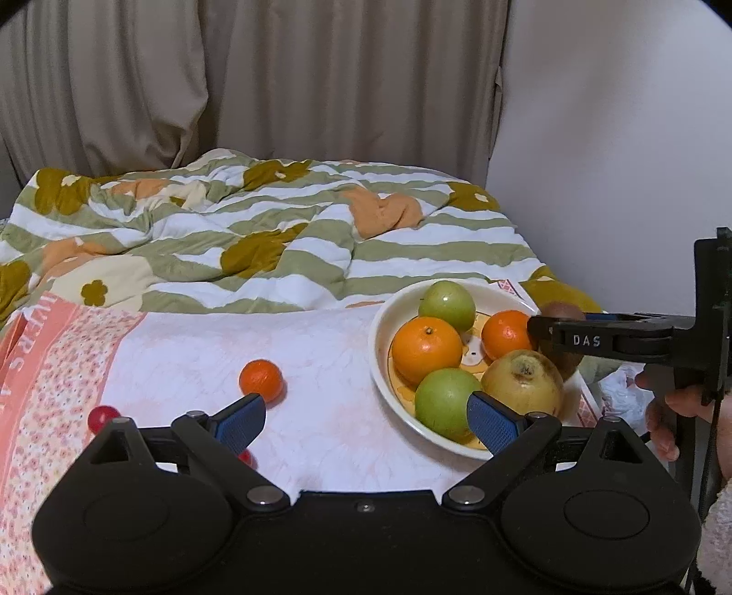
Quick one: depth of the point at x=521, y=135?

Close to 99.0 centimeters.

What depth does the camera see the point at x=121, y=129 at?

It's 87.9 centimeters away.

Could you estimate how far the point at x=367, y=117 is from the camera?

Roughly 118.4 centimeters from the viewpoint.

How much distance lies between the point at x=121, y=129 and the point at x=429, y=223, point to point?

I'd say 117.4 centimeters.

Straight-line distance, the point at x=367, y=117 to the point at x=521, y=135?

Estimated: 59.7 centimeters.

